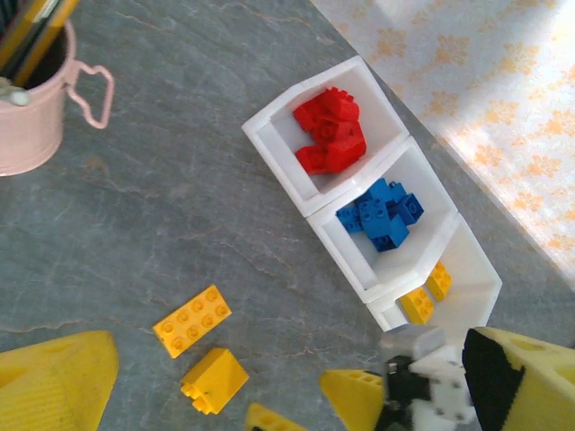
<question>Please report the distance between the fingertips and the yellow block at pixel (x=218, y=376).</question>
<answer>About 0.220 m.</answer>
<question>Please report the distance between the fingertips and the blue lego at pixel (x=408, y=208).</question>
<answer>About 0.413 m.</answer>
<question>Please report the distance between the fingertips and the pink cup.</question>
<answer>About 0.229 m.</answer>
